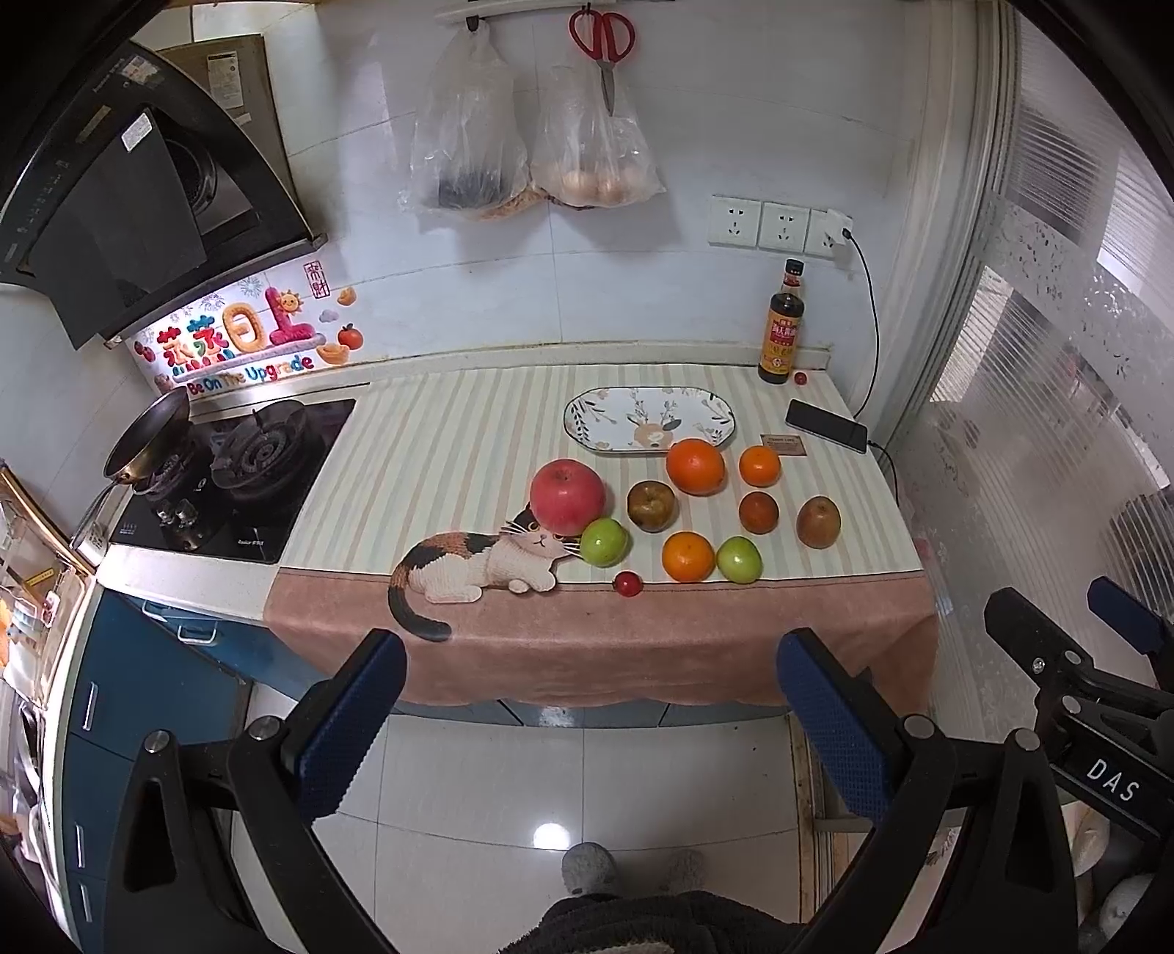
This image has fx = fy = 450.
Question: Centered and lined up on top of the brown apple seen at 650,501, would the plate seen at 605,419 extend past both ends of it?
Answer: yes

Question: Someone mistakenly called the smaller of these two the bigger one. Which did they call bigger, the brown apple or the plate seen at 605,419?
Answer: the brown apple

